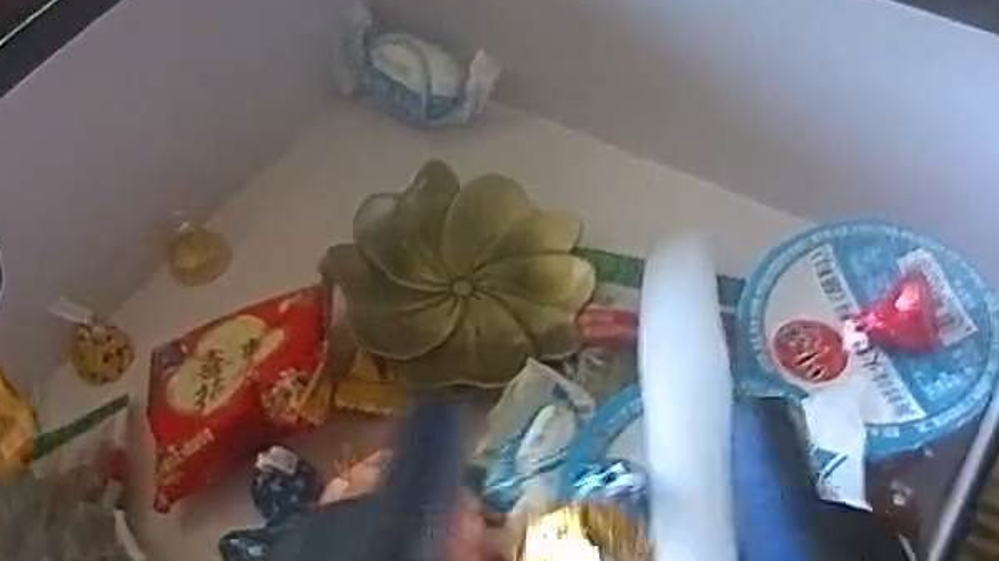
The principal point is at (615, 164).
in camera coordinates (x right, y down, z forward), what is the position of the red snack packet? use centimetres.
(-10.7, 7.0, 28.0)
